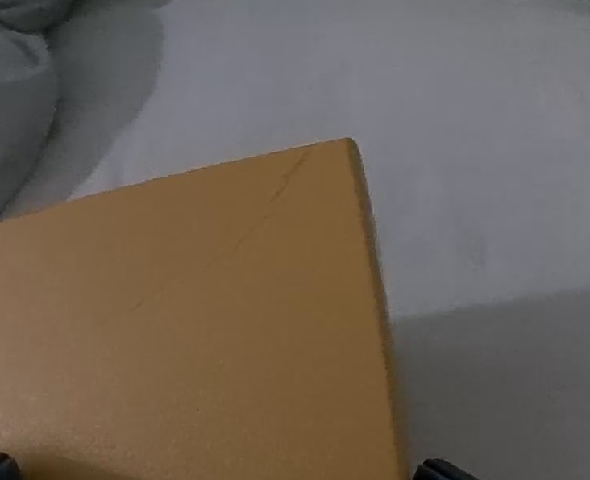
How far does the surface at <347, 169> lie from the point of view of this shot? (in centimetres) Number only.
14.4

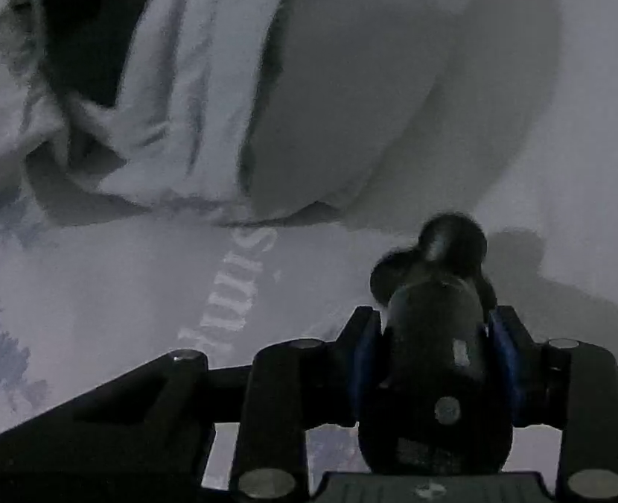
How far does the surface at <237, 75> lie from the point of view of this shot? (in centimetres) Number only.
23.7

